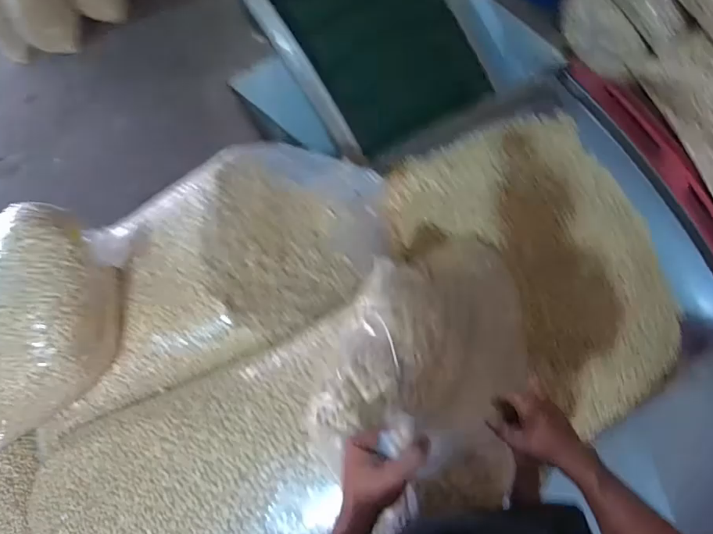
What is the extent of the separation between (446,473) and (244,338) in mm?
522

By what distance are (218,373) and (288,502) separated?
0.326 meters

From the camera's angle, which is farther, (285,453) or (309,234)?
(309,234)

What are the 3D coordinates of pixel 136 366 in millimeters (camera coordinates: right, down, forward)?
(-476, 220, 961)

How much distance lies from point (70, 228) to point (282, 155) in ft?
2.031

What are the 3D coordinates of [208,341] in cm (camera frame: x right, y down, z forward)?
(-30.8, 15.7, 96.5)

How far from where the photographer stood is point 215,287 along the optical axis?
3.269 ft

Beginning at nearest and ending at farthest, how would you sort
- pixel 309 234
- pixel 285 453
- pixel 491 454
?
1. pixel 491 454
2. pixel 285 453
3. pixel 309 234

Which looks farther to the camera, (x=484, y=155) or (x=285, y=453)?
(x=484, y=155)

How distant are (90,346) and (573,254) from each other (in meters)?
1.531

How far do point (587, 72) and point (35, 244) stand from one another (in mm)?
2042

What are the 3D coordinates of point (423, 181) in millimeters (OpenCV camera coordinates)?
(236, -293, 1651)

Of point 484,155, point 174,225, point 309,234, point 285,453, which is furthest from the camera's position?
point 484,155

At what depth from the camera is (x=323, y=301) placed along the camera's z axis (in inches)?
43.34

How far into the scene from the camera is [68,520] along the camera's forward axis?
2.690ft

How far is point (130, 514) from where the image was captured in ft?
2.641

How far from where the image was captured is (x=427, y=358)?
2.382ft

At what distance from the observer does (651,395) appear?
1.337 metres

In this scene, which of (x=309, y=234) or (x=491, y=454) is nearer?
(x=491, y=454)

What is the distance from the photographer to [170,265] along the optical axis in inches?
39.81

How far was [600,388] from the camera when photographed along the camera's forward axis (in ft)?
4.272

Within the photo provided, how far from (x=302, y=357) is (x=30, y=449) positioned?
80.7cm

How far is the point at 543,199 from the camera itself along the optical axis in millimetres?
1733
